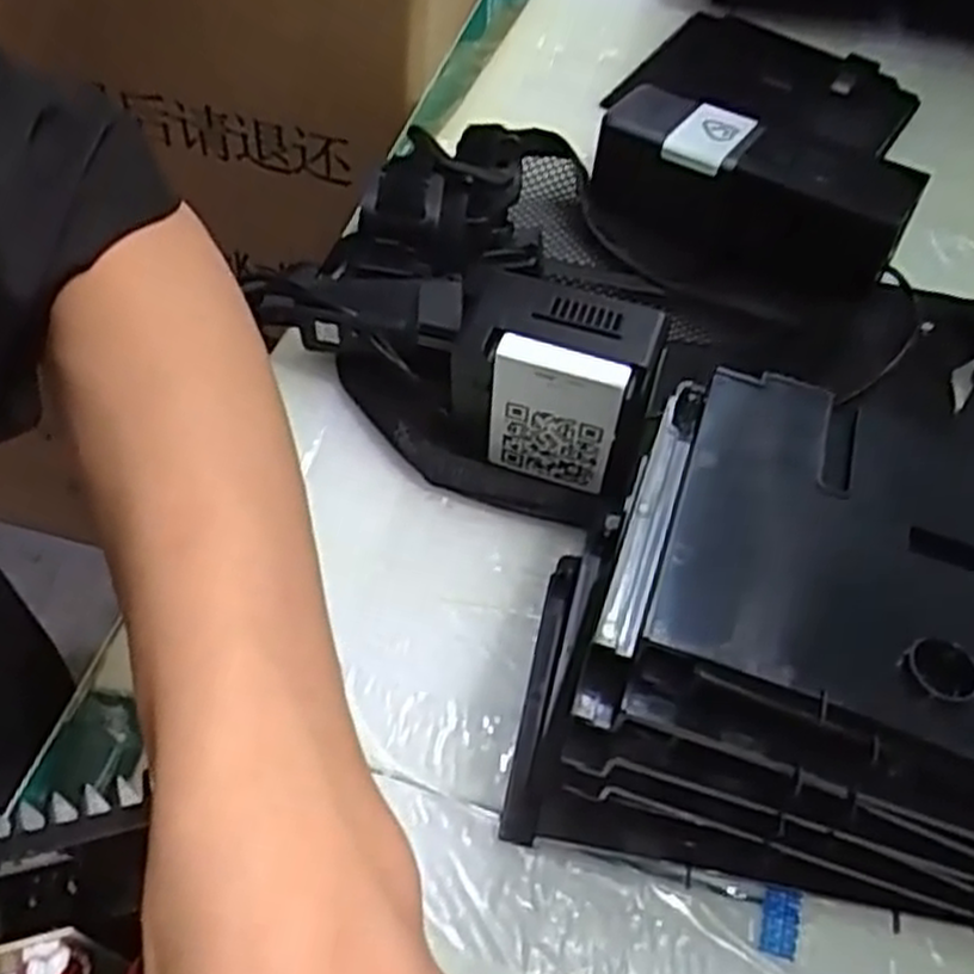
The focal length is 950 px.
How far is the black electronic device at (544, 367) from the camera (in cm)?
39.1
